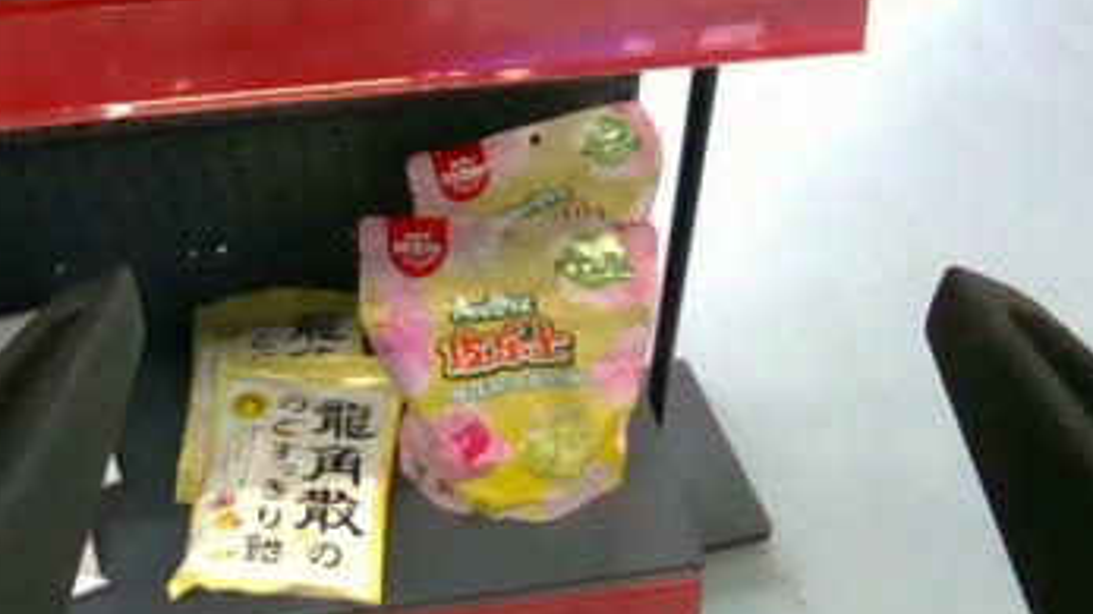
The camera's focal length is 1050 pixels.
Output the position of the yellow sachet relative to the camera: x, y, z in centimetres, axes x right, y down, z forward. (-10.6, 5.1, 72.3)
